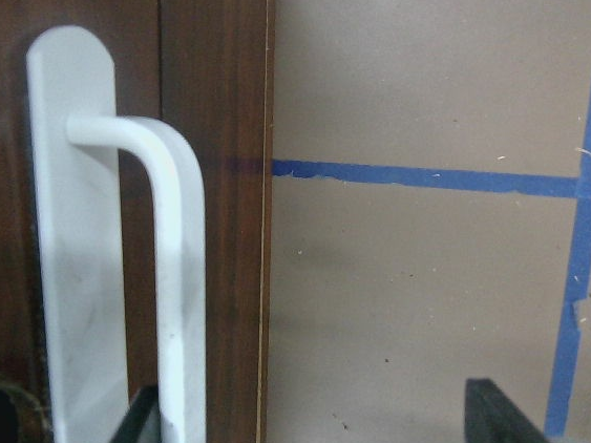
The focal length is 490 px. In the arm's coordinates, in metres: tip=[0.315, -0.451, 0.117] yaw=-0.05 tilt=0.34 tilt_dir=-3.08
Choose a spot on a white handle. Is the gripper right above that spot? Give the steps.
White handle: at (78, 132)
Going straight down, the gripper lands at: (371, 290)
Gap right in the picture ~ -0.047 m
Gap up in the picture ~ 0.085 m
Picture right, in the arm's axes = (cos(yaw), sin(yaw)) = (cos(-0.05), sin(-0.05)) = (0.999, -0.050)
Picture up, in the arm's axes = (-sin(yaw), cos(yaw)) = (0.050, 0.999)
Move = gap right * picture right + gap up * picture up = -0.047 * (0.999, -0.050) + 0.085 * (0.050, 0.999) = (-0.043, 0.087) m
New position = tip + move = (0.315, -0.451) + (-0.043, 0.087) = (0.272, -0.364) m
Distance to move = sqrt((-0.043)**2 + 0.087**2) = 0.097 m
Lined up (within 0.02 m)? 0.097 >= 0.02, so no
